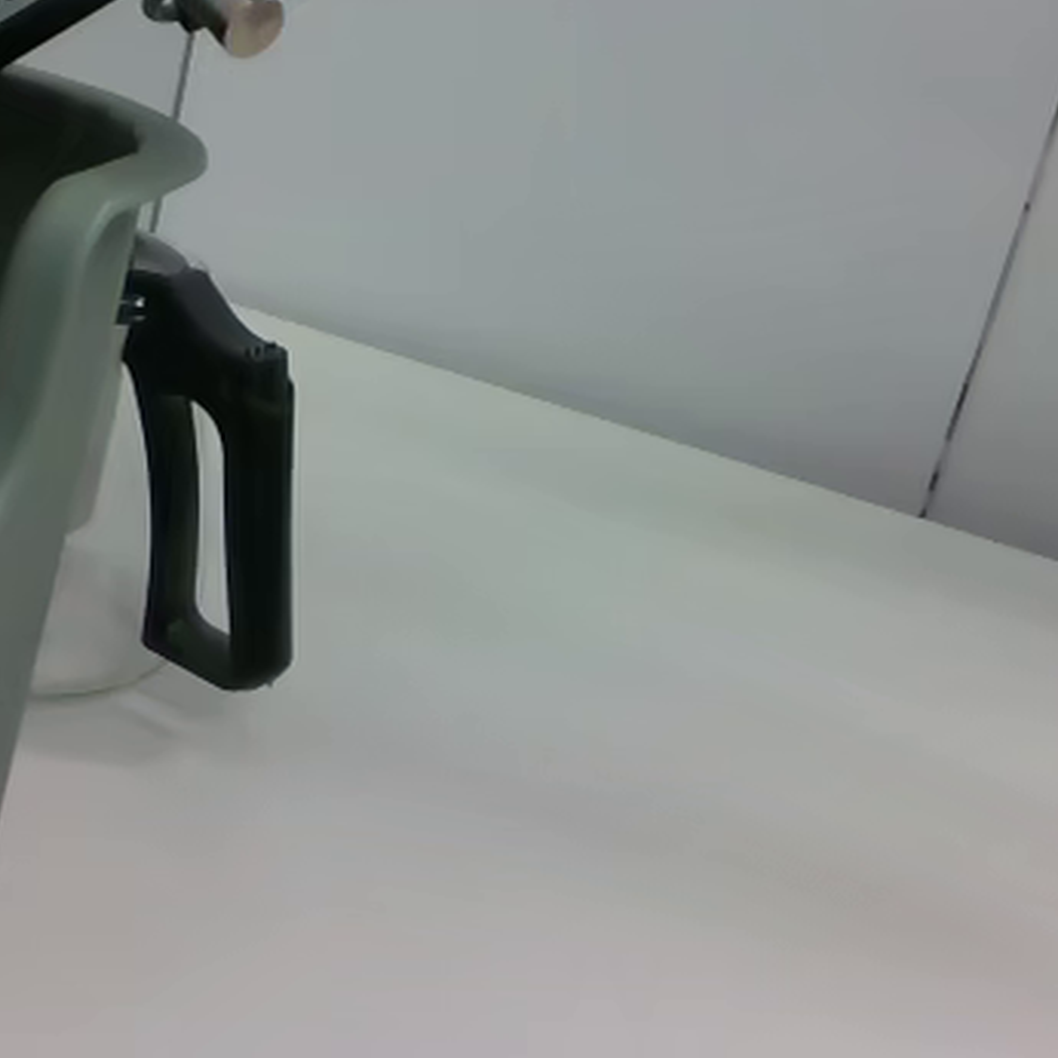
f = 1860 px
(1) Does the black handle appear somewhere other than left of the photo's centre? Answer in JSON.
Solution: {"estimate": "no"}
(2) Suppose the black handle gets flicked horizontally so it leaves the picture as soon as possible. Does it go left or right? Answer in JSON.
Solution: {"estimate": "left"}
